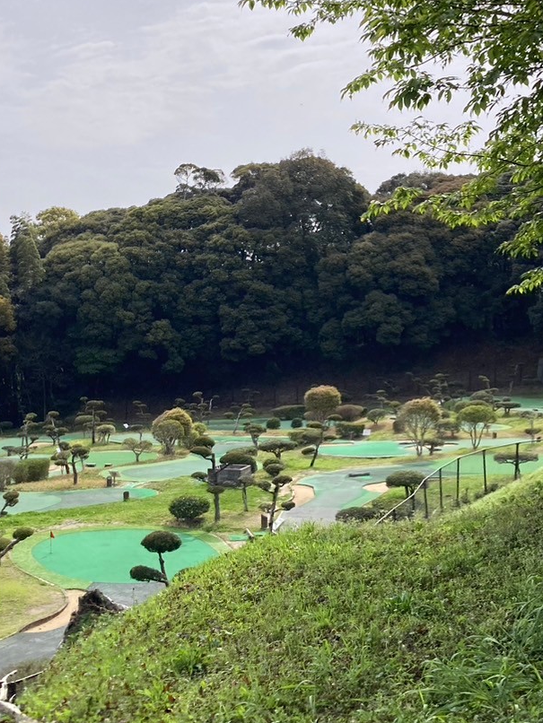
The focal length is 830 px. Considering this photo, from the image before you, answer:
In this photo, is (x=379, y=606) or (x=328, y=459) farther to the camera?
(x=328, y=459)

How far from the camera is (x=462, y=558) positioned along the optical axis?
683cm

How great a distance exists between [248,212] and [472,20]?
147ft

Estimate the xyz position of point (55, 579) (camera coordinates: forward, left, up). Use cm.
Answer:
(1881, 502, -507)

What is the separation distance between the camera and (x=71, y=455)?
30990 millimetres

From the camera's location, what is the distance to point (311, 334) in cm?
4863

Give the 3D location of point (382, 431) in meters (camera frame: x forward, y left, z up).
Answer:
(36.36, -4.81, -3.06)

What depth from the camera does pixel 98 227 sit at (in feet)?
173

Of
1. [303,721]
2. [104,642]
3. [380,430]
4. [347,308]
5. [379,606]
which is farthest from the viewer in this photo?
[347,308]

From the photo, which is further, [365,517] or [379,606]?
[365,517]

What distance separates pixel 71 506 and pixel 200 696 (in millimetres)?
21680

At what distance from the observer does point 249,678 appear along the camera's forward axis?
534 centimetres

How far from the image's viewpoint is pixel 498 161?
7.81 metres

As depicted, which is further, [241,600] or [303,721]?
[241,600]

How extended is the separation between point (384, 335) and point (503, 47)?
3982 centimetres

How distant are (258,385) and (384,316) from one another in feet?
29.6

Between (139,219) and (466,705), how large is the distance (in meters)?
49.4

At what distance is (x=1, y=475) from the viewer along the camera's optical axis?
2876 centimetres

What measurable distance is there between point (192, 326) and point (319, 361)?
25.8 feet

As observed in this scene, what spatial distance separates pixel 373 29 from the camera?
22.5 ft

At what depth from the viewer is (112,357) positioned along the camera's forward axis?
46.6m

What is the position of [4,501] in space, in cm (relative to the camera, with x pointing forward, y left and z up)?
(2635, 865, -456)

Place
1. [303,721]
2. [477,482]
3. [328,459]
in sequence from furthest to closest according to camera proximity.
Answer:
[328,459] → [477,482] → [303,721]
